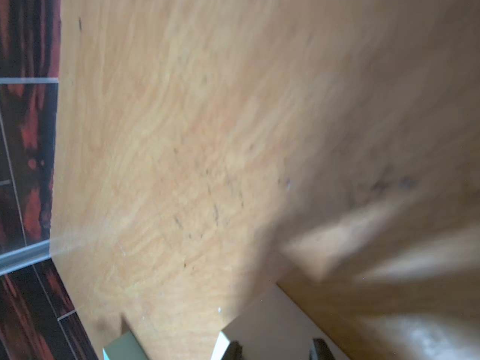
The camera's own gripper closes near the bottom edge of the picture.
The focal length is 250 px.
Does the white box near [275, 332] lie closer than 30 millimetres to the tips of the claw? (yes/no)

Yes

